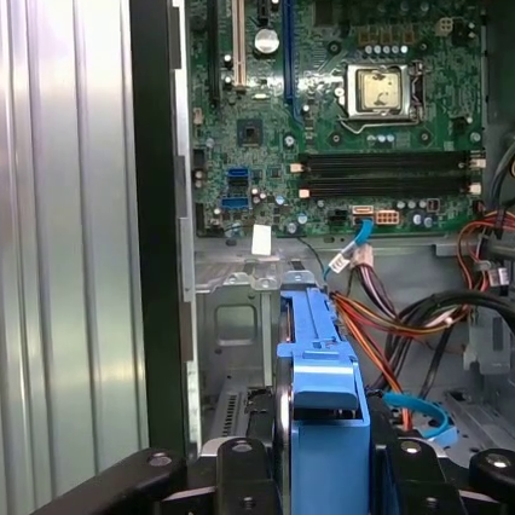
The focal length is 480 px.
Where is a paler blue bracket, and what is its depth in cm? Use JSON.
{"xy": [329, 423], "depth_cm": 12.0}
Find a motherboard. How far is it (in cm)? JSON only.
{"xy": [335, 80], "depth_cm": 39.4}
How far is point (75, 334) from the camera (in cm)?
41.7
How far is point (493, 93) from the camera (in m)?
0.402
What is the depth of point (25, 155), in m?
0.408
